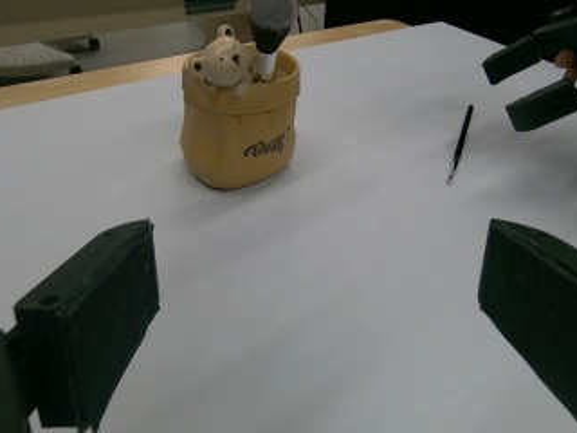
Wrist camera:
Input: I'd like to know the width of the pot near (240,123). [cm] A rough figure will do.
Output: The pot near (240,123) is roughly 7 cm across.
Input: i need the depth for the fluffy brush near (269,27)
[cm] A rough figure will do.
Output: In this image, the depth of the fluffy brush near (269,27) is roughly 18 cm.
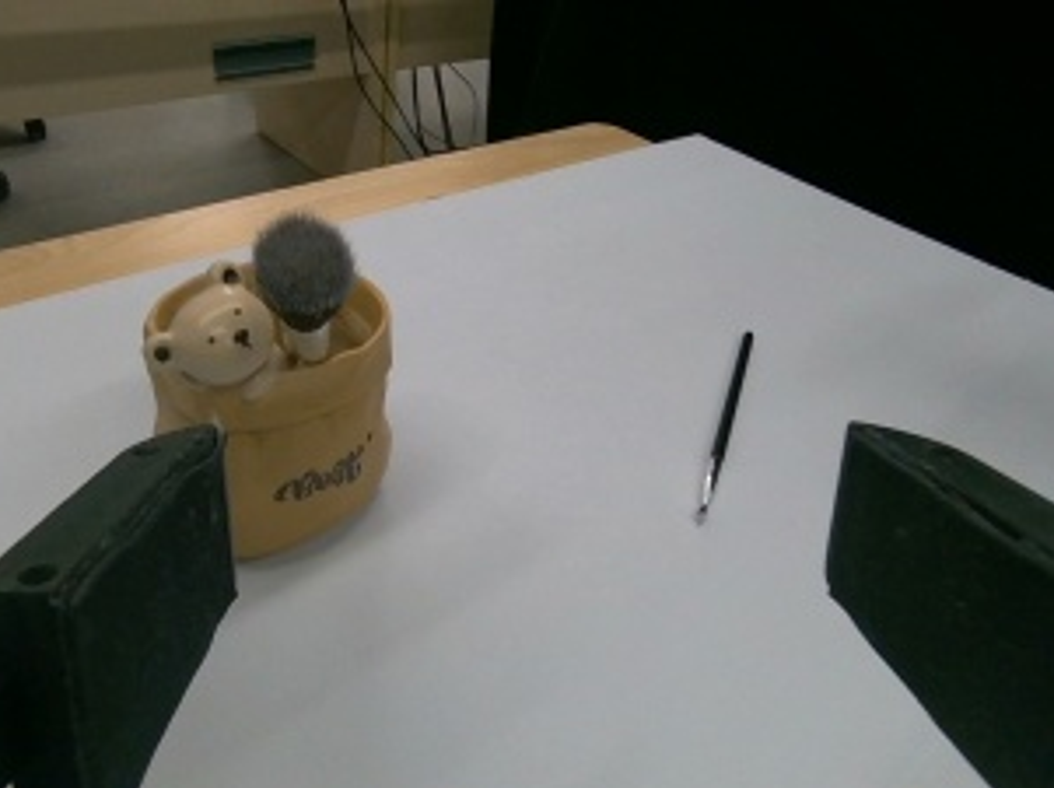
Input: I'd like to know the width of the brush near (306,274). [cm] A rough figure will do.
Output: The brush near (306,274) is roughly 2 cm across.
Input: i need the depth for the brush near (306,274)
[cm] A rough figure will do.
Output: In this image, the depth of the brush near (306,274) is roughly 17 cm.
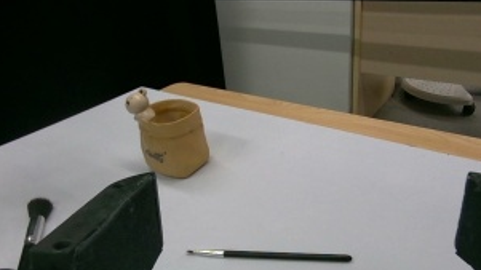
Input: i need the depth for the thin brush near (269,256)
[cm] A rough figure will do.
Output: In this image, the depth of the thin brush near (269,256) is roughly 31 cm.
